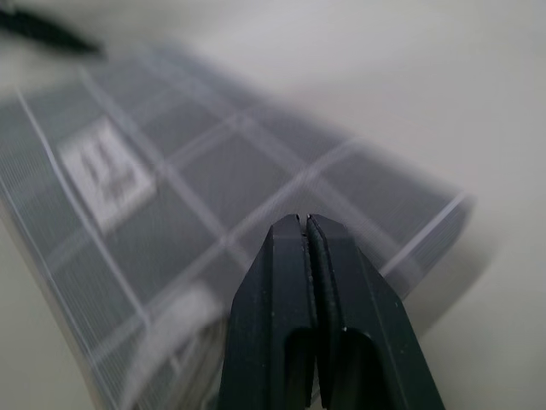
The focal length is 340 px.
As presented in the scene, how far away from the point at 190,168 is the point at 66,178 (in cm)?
5.2

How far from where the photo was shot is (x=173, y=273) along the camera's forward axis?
102 mm

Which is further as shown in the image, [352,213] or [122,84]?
[122,84]

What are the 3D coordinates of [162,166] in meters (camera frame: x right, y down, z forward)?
(-0.042, -0.015, 0.132)

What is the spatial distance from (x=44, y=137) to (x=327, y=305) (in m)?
0.150

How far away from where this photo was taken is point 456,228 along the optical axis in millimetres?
112

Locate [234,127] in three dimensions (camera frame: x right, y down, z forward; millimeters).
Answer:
(-15, -32, 140)

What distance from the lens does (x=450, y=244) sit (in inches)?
4.45

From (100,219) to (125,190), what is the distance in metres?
0.014

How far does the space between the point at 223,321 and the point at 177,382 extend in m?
0.017

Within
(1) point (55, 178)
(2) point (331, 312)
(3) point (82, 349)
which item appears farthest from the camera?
(1) point (55, 178)

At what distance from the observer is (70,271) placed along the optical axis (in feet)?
0.361

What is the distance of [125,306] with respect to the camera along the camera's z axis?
99 millimetres

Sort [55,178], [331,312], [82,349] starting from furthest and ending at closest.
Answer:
[55,178] > [82,349] > [331,312]

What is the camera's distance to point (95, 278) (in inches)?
4.19

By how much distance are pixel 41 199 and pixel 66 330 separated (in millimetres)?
57

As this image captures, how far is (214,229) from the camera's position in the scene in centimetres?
11.0

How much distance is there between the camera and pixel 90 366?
9.2cm

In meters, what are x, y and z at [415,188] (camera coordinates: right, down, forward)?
(0.046, -0.005, 0.106)

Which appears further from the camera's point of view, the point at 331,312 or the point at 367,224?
the point at 367,224

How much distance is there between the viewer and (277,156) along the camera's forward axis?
0.126 meters

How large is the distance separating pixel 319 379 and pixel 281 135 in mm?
90

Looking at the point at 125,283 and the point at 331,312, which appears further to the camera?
the point at 125,283
